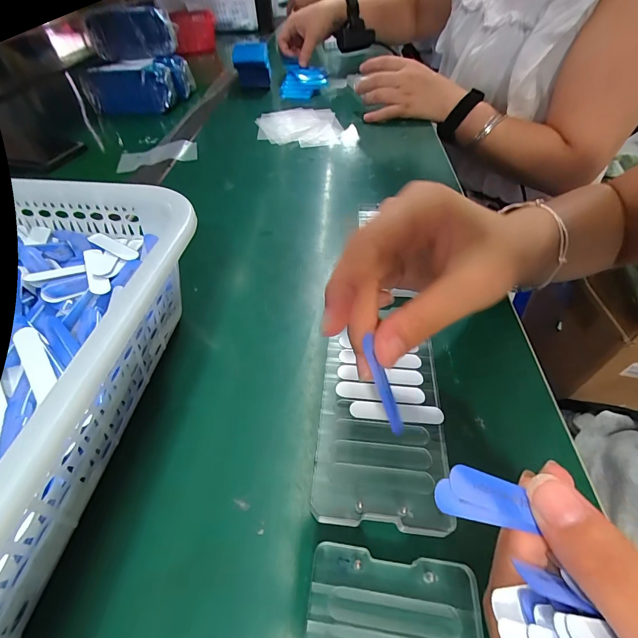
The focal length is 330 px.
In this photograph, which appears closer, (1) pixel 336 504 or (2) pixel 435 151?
(1) pixel 336 504

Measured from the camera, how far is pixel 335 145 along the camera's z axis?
0.449 m

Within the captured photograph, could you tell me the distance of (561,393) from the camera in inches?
28.44

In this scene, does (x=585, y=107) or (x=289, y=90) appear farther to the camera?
(x=289, y=90)

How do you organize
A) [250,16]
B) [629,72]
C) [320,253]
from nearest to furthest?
[320,253] < [629,72] < [250,16]

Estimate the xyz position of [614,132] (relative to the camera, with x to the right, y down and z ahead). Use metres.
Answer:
(0.373, -0.236, 0.422)

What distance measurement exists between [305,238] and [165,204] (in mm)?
137

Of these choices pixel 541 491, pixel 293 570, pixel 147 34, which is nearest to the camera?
pixel 541 491

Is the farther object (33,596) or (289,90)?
(289,90)

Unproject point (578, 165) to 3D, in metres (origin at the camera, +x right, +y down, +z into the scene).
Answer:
(0.346, -0.205, 0.445)

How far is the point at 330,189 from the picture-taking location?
1.240 ft

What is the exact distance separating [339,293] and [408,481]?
10.3 cm

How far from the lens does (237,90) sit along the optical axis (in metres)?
0.619

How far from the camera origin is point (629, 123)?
1.369 feet

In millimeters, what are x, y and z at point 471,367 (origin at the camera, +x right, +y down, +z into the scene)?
(99, 31, 217)

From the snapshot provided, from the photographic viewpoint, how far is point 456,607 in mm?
135

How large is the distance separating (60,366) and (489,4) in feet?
2.275

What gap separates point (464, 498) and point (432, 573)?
63mm

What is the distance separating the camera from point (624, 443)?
26.3cm

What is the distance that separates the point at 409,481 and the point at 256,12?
3.944 ft

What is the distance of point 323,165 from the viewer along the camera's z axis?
1.360 ft

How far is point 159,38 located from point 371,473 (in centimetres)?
72.0

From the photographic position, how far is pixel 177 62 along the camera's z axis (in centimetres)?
56.5
